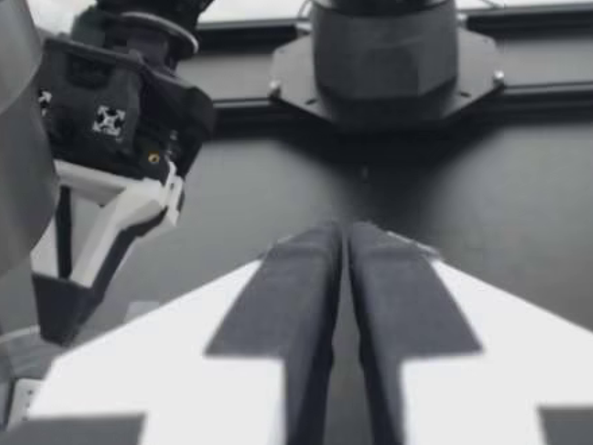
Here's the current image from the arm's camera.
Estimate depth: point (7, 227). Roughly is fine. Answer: 273 mm
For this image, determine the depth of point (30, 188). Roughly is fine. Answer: 281 mm
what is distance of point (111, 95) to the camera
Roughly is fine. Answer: 390 mm
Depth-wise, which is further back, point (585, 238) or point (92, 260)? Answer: point (585, 238)
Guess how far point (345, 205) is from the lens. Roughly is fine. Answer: 603 mm
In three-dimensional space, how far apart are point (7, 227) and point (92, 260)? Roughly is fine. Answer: 115 mm
